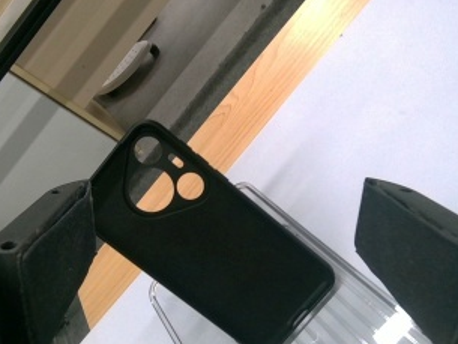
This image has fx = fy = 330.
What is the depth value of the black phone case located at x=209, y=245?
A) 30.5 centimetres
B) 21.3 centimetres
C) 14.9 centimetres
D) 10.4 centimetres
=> B
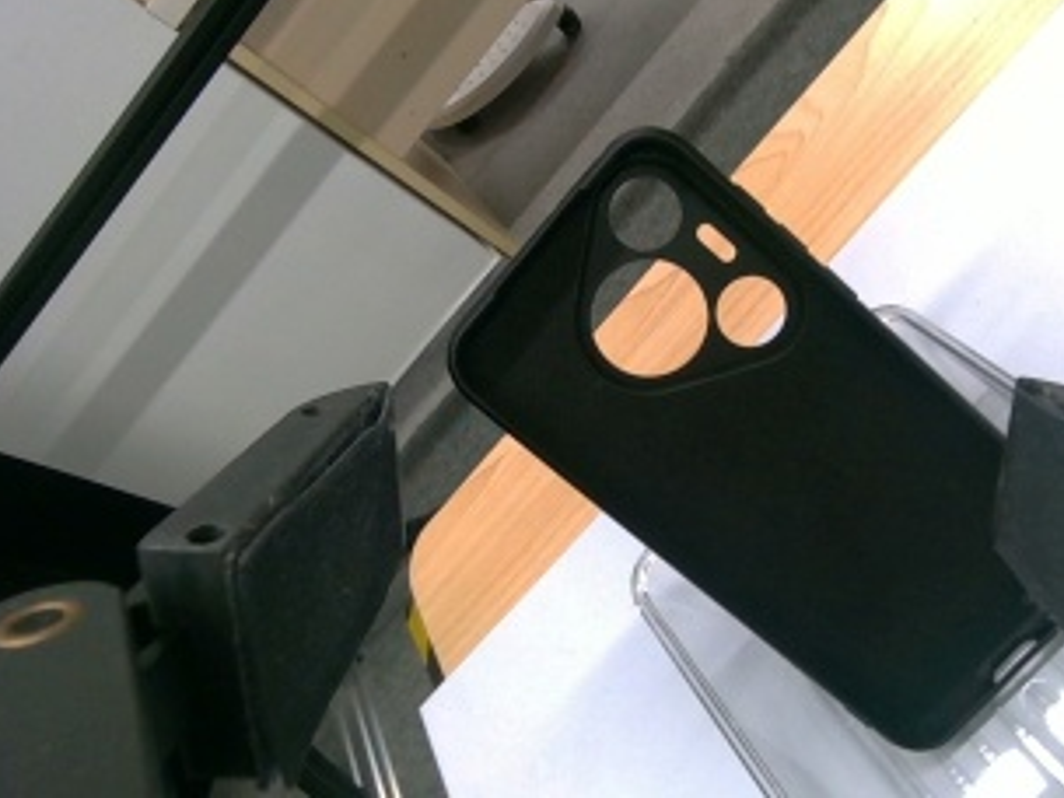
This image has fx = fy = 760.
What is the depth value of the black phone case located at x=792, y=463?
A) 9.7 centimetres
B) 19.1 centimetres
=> B
